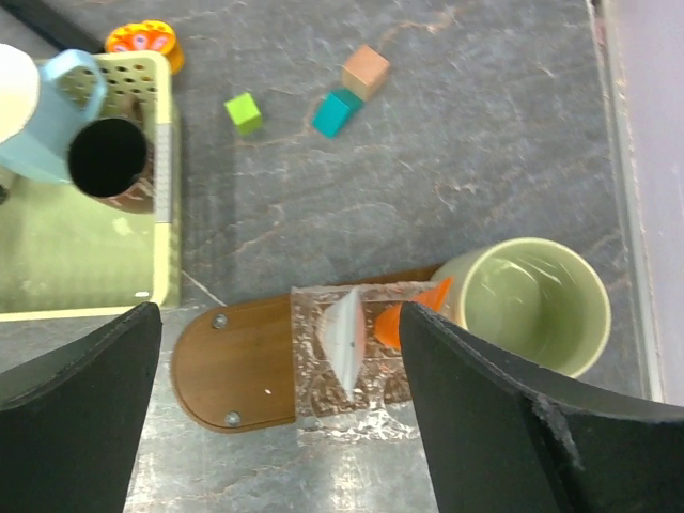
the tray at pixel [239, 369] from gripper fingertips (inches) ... 9.3
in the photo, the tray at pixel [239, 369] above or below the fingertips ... below
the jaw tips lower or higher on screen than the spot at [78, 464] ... higher
